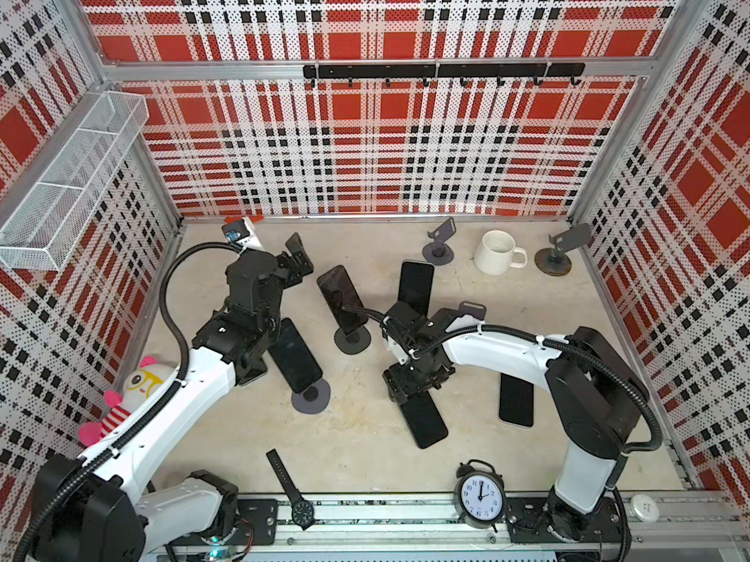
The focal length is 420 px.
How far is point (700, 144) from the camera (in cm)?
82.2
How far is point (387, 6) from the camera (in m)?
0.830
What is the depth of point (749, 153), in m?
0.723
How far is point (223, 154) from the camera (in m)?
1.113
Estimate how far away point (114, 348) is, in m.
0.974
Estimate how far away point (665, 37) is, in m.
0.865
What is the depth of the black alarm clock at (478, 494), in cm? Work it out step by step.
Real size: about 9.2 cm
Opposite edges: (453, 489), (504, 499)
Apparent size = sqrt((504 - 453)^2 + (499 - 489)^2) = 52 px
Distance from the camera = focal length * real size / apparent size = 420 * 9.2 / 52 = 74.3 cm
